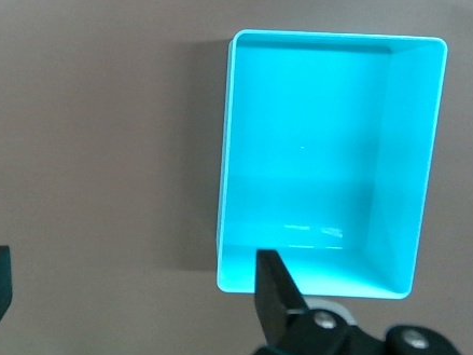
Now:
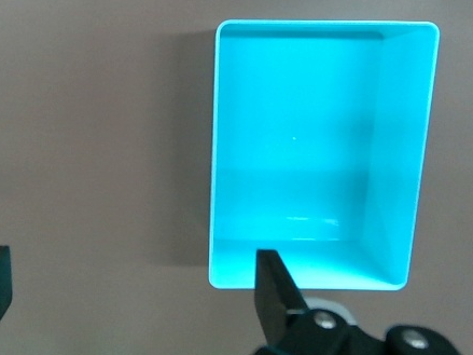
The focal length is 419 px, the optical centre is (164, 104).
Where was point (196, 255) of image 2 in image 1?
[204, 259]
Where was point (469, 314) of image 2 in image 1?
[471, 327]
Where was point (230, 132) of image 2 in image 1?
[240, 140]
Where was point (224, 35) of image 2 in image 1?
[240, 44]
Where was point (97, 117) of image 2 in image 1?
[111, 121]
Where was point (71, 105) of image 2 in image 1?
[86, 109]
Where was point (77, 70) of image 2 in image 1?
[93, 75]
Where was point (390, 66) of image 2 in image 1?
[398, 80]
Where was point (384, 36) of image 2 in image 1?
[392, 50]
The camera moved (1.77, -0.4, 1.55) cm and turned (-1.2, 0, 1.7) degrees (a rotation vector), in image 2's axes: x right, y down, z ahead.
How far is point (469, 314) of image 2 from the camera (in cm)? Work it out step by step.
Match in image 1: (471, 327)
Lens distortion: small
With the camera's turn undone = (471, 327) rotated by (1.2, 0, -1.7) degrees = (474, 307)
Shift in y = 307 - 314 = -7 px, too small to triangulate
Depth by eye ~ 62.2 cm
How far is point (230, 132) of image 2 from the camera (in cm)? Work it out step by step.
Match in image 1: (240, 140)
Lens distortion: small
With the camera's turn undone = (240, 140) rotated by (1.2, 0, -1.7) degrees = (241, 129)
Shift in x = 241 - 230 = 11 px
Pixels from centre = 241 - 164 = 77 px
Depth = (focal length * move right - pixels from centre * move ahead) / shift = (419 * 1.77 - 77 * 1.55) / 11 = (741.63 - 119.35) / 11 = 622.28 / 11 = 56.6 cm
